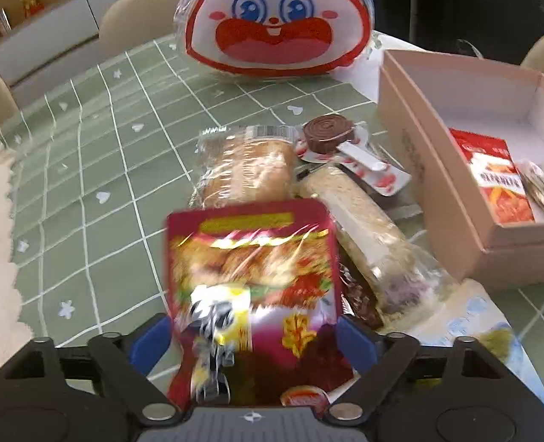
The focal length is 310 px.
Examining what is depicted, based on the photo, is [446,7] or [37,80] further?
[446,7]

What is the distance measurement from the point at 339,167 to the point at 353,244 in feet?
0.247

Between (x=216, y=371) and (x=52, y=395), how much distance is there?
0.265 feet

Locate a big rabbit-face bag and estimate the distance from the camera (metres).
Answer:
[279,15], 0.279 metres

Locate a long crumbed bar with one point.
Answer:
(368, 224)

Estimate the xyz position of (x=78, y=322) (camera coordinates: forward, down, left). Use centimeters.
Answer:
(18.0, 6.8, 13.1)

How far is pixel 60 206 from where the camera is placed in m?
0.259

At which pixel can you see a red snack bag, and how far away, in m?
(253,271), 0.131 m

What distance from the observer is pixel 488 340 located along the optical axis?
111 mm

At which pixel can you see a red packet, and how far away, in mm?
[498,177], 206 mm

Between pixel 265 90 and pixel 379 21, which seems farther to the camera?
pixel 379 21

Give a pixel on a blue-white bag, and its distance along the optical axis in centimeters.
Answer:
[483,326], 11.5 centimeters

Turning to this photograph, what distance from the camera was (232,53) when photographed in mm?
311

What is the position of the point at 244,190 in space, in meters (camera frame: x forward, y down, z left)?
(0.192, -0.018, 0.017)

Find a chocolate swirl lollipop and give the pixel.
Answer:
(330, 134)

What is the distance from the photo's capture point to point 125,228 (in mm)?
229

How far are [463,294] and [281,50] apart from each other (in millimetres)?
291

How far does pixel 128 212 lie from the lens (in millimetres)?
239

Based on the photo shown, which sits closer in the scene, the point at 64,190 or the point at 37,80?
the point at 64,190

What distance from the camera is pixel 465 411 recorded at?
49 millimetres

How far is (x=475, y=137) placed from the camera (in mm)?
242

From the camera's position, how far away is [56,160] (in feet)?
1.038

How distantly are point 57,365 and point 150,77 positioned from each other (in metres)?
0.451
